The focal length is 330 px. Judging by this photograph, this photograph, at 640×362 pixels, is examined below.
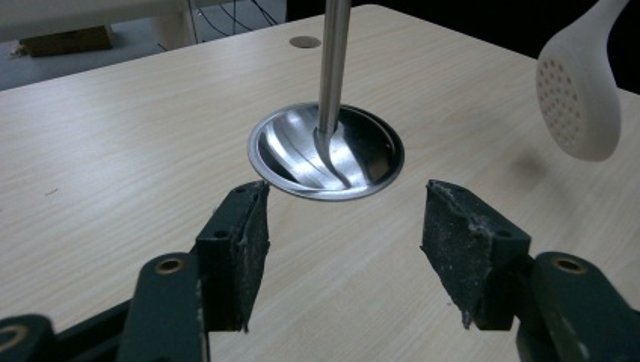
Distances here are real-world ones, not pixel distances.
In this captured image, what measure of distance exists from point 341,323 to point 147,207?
0.542 ft

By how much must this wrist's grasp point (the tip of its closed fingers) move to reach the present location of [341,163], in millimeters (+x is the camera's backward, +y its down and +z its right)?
(-172, -23, 9)

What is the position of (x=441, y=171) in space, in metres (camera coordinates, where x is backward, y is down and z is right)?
(-0.295, -0.009, 0.110)

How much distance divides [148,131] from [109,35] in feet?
6.19

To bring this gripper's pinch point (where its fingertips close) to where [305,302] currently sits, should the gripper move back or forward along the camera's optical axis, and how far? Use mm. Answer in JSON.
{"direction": "forward", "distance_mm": 86}

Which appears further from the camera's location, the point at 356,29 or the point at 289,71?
the point at 356,29

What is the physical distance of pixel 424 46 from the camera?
508mm

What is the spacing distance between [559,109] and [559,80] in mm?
24

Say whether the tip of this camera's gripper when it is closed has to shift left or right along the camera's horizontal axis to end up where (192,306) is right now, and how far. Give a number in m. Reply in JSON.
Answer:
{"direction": "left", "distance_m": 0.031}

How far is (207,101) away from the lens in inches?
14.01

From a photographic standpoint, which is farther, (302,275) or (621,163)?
(621,163)

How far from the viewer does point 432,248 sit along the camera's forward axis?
0.10 metres

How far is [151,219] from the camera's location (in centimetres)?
23.7

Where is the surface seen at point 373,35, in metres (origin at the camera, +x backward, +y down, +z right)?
(-0.528, -0.236, 0.086)

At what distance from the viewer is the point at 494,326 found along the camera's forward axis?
7.4 cm

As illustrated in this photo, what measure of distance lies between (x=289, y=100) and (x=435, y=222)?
0.985 ft

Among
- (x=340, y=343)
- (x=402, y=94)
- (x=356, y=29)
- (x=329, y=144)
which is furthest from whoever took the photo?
(x=356, y=29)

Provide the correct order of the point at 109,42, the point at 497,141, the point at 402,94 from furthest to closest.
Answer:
the point at 109,42, the point at 402,94, the point at 497,141

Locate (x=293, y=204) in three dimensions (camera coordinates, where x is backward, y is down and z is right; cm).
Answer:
(-25.6, 1.8, -2.1)

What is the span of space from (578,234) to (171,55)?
1.593 feet

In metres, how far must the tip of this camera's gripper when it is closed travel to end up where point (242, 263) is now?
0.05

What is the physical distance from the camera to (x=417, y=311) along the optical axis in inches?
7.85

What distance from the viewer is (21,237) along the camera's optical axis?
21.9 cm

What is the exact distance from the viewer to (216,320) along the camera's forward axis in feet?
0.24

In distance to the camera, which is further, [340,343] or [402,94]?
[402,94]

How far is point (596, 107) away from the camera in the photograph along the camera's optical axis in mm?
216

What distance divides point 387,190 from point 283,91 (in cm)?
18.5
